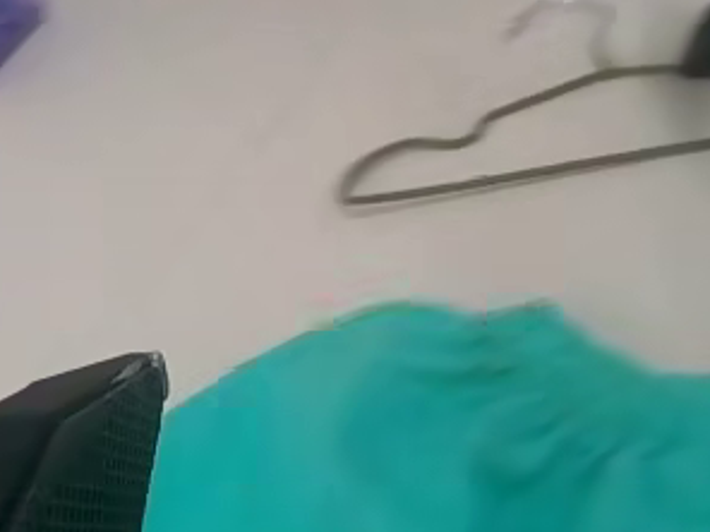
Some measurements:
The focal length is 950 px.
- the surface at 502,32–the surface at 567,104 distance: 9.9cm
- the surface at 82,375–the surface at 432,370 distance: 18.4cm
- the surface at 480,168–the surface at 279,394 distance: 18.2cm
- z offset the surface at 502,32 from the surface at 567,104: 8.0cm
